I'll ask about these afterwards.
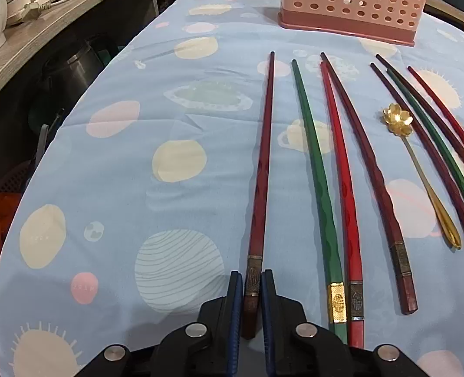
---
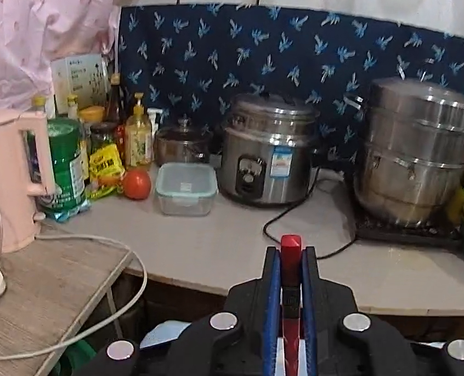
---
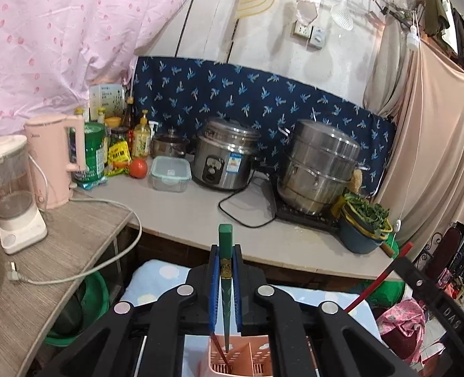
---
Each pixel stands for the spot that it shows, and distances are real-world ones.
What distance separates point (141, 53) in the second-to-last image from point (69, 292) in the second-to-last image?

85.5 cm

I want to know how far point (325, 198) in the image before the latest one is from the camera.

94.0 cm

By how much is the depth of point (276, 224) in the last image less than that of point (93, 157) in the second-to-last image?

17.6 cm

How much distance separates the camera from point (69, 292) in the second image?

48.4 cm

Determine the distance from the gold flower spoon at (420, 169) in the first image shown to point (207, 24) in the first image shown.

28.9 cm

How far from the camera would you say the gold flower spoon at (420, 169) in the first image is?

15.3 cm

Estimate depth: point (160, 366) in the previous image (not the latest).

7.3 cm

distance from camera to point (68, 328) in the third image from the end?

11.3 cm

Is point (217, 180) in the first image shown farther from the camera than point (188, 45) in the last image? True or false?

False

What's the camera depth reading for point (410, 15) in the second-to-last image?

90.8 cm

